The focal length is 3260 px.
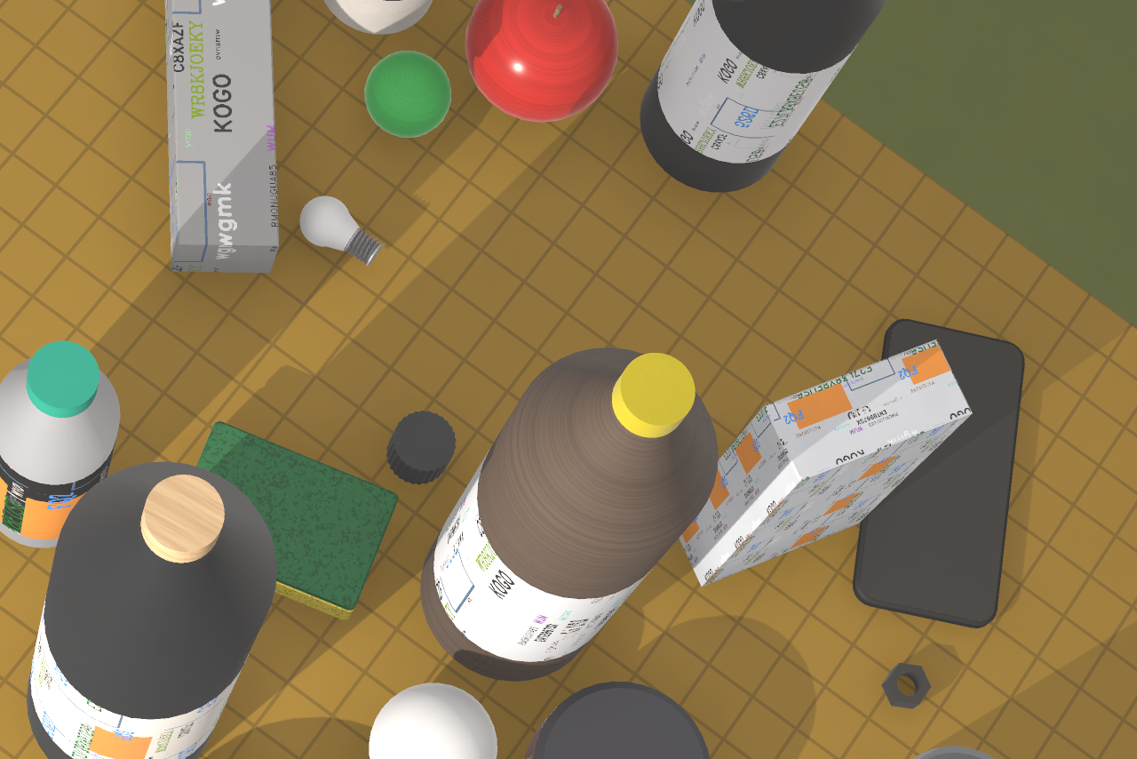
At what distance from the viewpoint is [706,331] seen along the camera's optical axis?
162.4 cm

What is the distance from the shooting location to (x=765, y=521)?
1.476 m

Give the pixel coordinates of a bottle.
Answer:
(52,439)

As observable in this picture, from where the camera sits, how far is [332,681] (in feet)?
5.017

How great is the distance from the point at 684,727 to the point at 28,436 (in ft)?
1.117

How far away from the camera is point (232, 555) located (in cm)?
125.6

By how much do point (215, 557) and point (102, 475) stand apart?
0.224 meters

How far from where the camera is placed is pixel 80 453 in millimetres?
1404

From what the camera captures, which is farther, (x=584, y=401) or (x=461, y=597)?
(x=461, y=597)

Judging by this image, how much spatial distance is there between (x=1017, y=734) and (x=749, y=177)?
0.307m

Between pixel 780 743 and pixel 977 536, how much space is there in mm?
147

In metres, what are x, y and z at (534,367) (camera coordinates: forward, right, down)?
(1.599, -0.017, -0.006)

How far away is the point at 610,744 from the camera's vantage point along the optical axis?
151.0 centimetres

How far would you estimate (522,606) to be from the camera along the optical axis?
1.430 meters

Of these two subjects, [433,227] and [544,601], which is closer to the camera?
[544,601]

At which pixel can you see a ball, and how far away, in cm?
(408, 93), 158.7 cm

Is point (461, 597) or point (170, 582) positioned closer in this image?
point (170, 582)

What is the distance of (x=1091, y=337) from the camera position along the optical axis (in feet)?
5.467

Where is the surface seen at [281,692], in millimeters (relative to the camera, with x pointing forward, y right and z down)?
(1522, -134, 146)
